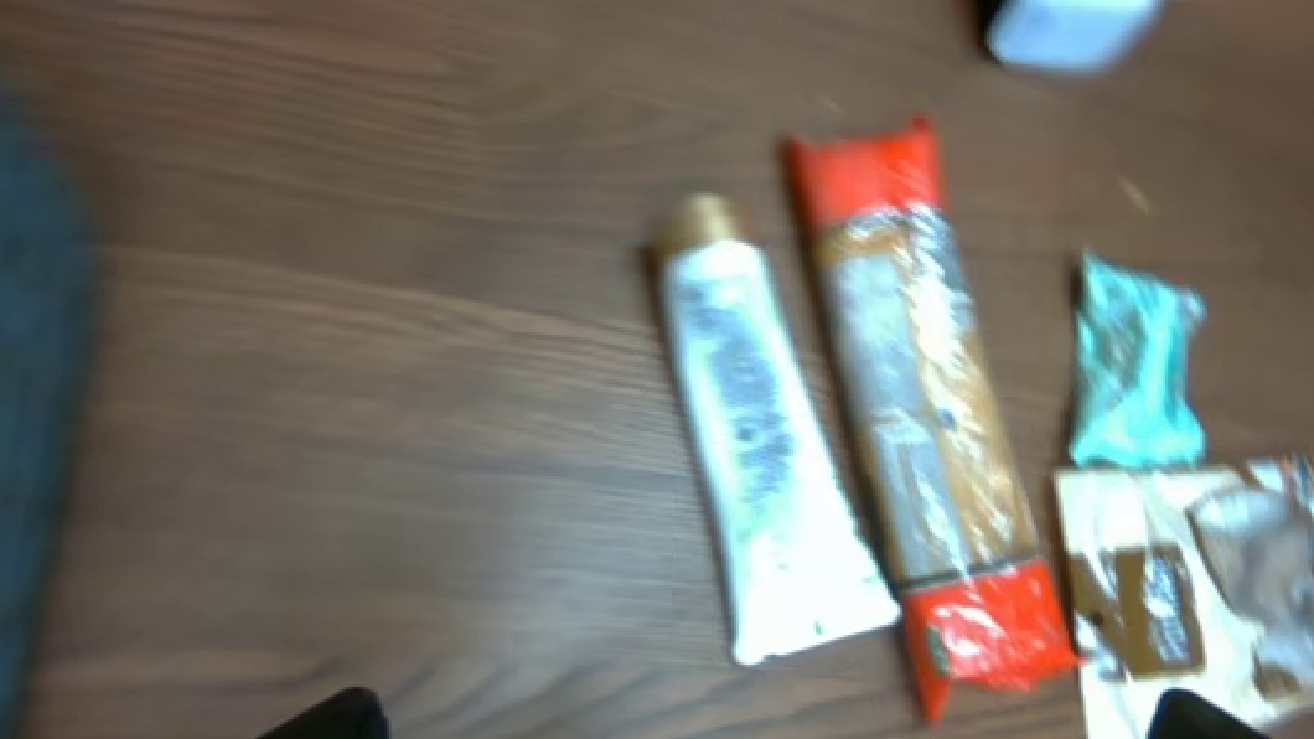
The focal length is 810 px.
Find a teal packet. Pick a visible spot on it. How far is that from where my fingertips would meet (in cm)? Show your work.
Where the fingertips would meet: at (745, 733), depth ≈ 9.5 cm
Teal packet: at (1139, 313), depth ≈ 45.3 cm
Forward = object depth - fingertip depth = 45.3 - 9.5 = 35.8 cm
Right of the fingertips ≈ 21.9 cm
Down from the fingertips ≈ -11.0 cm
Straight-line distance = sqrt(forward^2 + right^2 + down^2) = sqrt(35.8^2 + 21.9^2 + (-11.0)^2) = 43.4 cm
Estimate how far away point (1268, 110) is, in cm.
57.0
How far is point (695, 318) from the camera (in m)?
0.368
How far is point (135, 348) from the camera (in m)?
0.329
